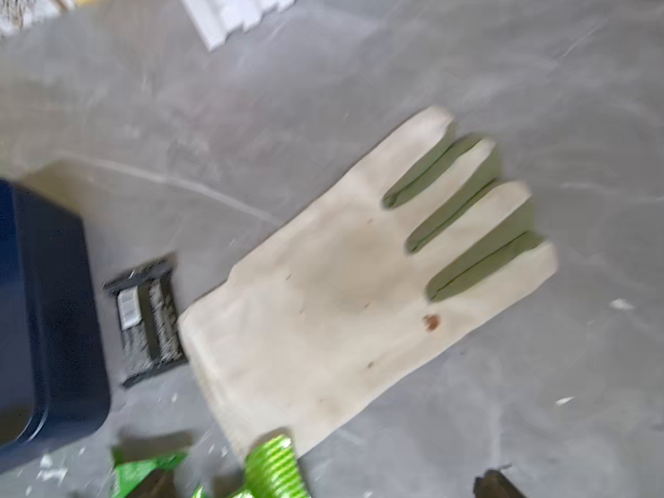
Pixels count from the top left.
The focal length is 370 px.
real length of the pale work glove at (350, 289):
25.1 centimeters
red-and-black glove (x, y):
Not in view
